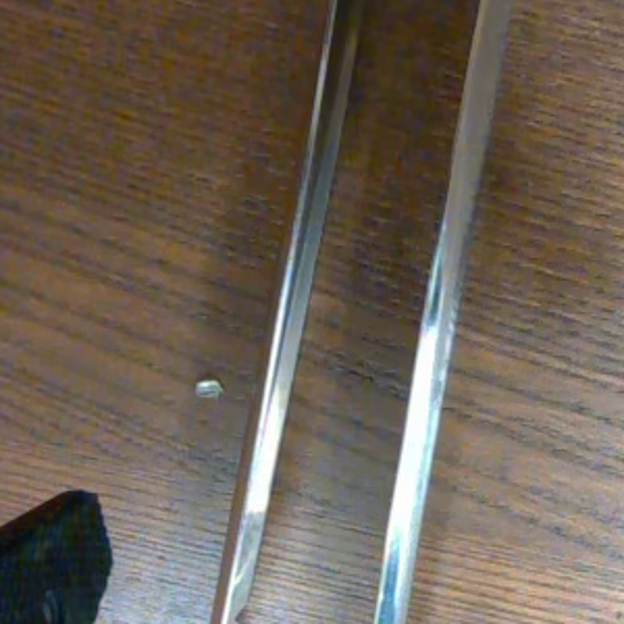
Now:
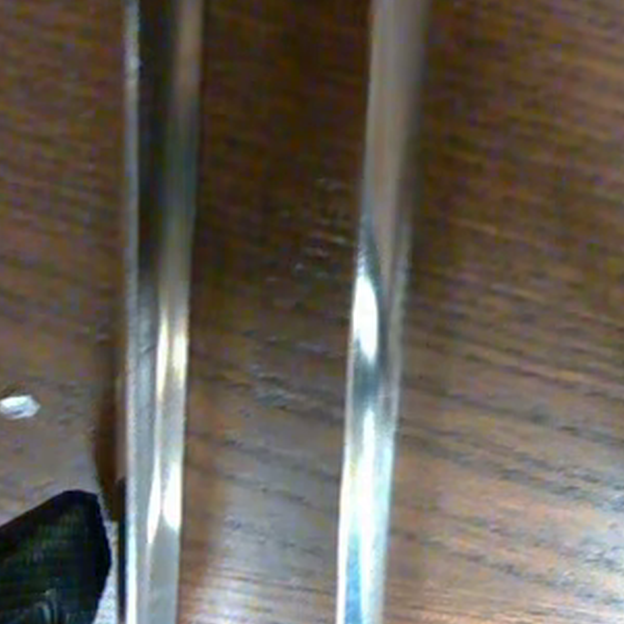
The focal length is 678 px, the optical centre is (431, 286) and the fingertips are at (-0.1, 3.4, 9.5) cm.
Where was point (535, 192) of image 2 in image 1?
[580, 245]
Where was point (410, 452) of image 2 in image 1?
[486, 432]
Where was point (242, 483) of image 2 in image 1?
[361, 453]
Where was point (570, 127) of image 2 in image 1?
[604, 202]
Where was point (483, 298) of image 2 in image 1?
[542, 318]
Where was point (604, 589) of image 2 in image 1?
out of view
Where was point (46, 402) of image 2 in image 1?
[228, 386]
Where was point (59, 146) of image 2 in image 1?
[261, 209]
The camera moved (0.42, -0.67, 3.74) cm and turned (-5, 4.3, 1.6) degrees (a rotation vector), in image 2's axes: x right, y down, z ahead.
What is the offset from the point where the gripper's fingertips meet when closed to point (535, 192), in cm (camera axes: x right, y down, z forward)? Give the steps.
Same point in image 1: (580, 245)
Lens distortion: small
Corrected for the turn = (580, 245) rotated by (5, -4.3, -1.6) degrees = (527, 183)
Shift in y = 183 − 192 = -9 px, too small to triangulate
Estimated depth ≈ 8.0 cm
Right of the camera = (x − centre x) × depth ÷ focal length = (535 − 431) × 8.0 ÷ 678 = 1.2 cm
Down from the camera = (y − centre y) × depth ÷ focal length = (192 − 286) × 8.0 ÷ 678 = -1.1 cm
Offset = (right, down, depth) − fingertips = (1.2, -1.1, 8.0) − (-0.1, 3.4, 9.5) = (1.3, -4.5, -1.5) cm
Between the fingers? no
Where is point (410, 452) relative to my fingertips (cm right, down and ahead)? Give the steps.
Same point in image 1: (486, 432)
Lens distortion: small
Corrected for the turn = (486, 432) rotated by (5, -4.3, -1.6) degrees = (438, 370)
Shift in y = 370 − 452 = -82 px
Pixels from centre = 370 − 286 = 84 px
Depth = (focal length × move down − pixels from centre × move ahead) ÷ shift = (678 × (-0.67) − 84 × 3.74) ÷ (-82) = (-454.26 − 314.16) ÷ (-82) = -768.42 ÷ (-82) = 9.4 cm
Right of the camera = (x − centre x) × depth ÷ focal length = (410 − 431) × 9.4 ÷ 678 = -0.3 cm
Down from the camera = (y − centre y) × depth ÷ focal length = (452 − 286) × 9.4 ÷ 678 = 2.3 cm
Offset = (right, down, depth) − fingertips = (-0.3, 2.3, 9.4) − (-0.1, 3.4, 9.5) = (-0.2, -1.1, -0.1) cm
Between the fingers? maybe
